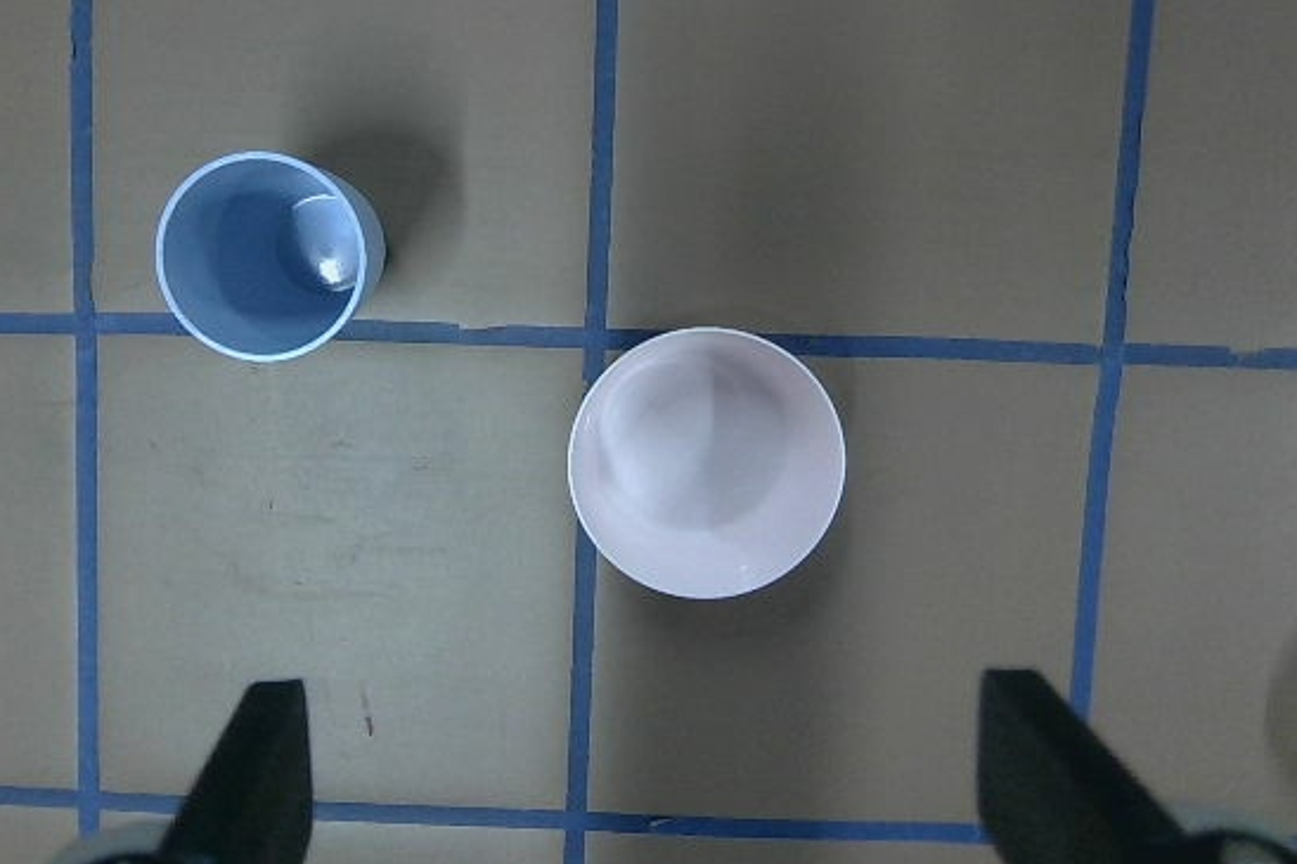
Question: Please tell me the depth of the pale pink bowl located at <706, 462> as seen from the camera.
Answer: 516 mm

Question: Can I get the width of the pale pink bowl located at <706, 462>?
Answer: 120 mm

